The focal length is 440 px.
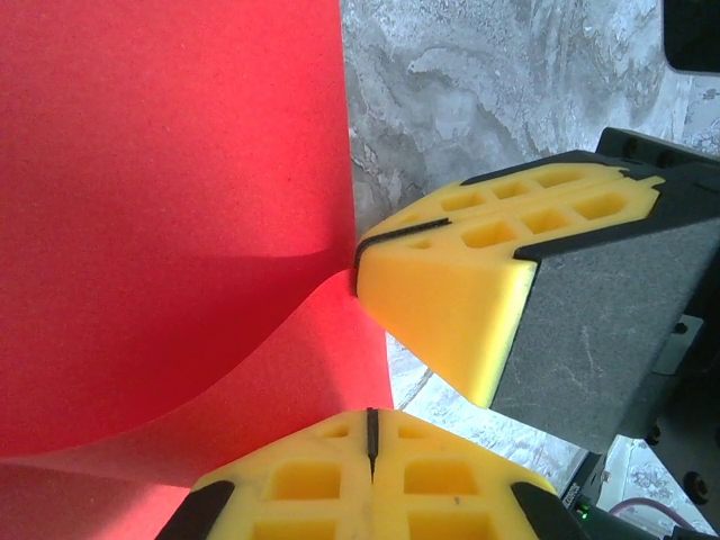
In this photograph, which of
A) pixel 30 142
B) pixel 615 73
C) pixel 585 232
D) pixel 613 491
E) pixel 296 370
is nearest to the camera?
pixel 30 142

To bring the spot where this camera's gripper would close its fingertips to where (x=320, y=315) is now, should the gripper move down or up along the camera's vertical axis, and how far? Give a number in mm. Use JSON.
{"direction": "up", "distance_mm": 24}

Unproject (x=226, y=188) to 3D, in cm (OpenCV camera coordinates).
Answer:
(-2.7, -1.6, 8.5)

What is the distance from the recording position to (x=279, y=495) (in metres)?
0.068

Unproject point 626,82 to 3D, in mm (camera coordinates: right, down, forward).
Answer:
(164, -119, 276)

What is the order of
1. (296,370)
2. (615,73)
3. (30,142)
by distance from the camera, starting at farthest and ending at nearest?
1. (615,73)
2. (296,370)
3. (30,142)

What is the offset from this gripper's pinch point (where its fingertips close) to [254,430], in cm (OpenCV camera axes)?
(-2.6, 0.0, 0.4)

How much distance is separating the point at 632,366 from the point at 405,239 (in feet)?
0.176

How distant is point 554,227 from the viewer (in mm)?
91

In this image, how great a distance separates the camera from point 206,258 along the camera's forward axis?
8.4cm

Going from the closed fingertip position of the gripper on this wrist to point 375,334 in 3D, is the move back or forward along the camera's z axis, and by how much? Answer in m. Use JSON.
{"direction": "forward", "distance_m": 0.031}

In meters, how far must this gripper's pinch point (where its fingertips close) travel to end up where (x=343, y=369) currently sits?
0.024

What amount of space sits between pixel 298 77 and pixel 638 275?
77 millimetres

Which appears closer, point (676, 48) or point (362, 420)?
point (362, 420)

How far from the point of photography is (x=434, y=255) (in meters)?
0.089

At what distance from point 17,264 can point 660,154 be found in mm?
144

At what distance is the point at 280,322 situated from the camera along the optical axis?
10.0 centimetres

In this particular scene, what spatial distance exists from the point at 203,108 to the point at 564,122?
0.615 feet

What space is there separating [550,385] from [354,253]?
0.055 m

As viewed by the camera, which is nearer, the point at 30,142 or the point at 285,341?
the point at 30,142

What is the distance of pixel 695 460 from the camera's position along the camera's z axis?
9.7 centimetres

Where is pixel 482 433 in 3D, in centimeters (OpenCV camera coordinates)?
(5.5, 7.7, 20.8)

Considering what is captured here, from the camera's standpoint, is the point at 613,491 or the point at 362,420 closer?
the point at 362,420

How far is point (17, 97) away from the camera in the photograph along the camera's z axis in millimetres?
60

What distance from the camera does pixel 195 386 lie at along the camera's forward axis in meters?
0.087

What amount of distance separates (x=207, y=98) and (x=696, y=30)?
116 mm

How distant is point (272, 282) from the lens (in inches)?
3.79
